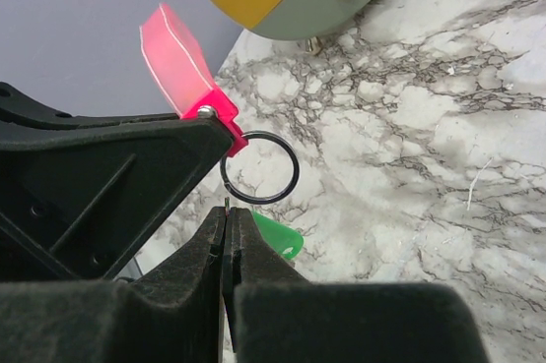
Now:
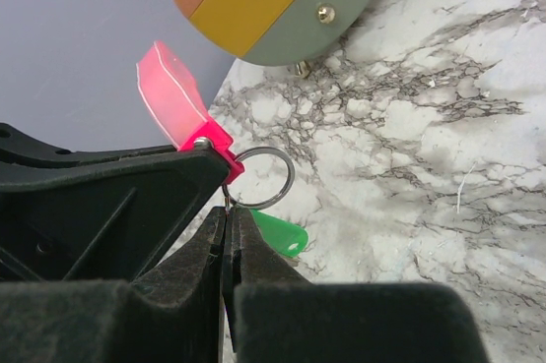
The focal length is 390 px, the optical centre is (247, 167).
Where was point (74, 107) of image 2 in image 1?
[73, 70]
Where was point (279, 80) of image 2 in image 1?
[288, 55]
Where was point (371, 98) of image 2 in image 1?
[384, 82]
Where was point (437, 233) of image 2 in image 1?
[444, 229]
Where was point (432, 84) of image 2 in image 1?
[451, 71]
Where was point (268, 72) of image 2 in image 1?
[277, 46]
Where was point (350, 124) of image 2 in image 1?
[360, 107]
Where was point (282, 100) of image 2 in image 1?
[290, 77]
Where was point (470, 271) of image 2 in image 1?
[476, 270]
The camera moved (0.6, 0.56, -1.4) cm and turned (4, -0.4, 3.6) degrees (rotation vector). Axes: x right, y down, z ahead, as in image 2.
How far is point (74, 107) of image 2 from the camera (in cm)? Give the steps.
Same point in image 1: (73, 70)
Lens distortion: small
Corrected for the turn = (73, 70) rotated by (-4, 0.4, -3.6) degrees = (74, 109)
Disparity in y = 109 - 107 = 2 px, too small to triangulate
Depth ~ 68.0 cm
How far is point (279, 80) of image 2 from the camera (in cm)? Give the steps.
Same point in image 1: (288, 55)
Lens distortion: small
Corrected for the turn = (288, 55) rotated by (-4, 0.4, -3.6) degrees = (284, 81)
Disparity in x = 284 - 279 = 5 px, too small to triangulate
Depth ~ 58.7 cm
